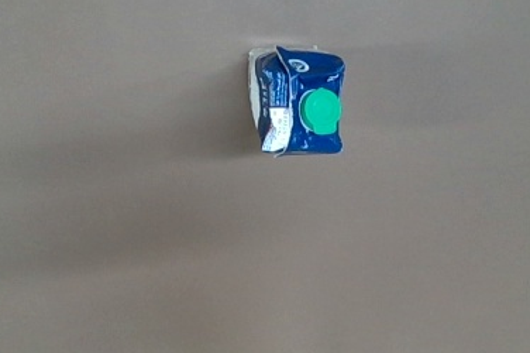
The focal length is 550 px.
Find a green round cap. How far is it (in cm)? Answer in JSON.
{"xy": [320, 106], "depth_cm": 42.0}
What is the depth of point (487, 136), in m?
0.631
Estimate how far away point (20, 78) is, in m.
0.602
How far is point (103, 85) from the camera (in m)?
0.607
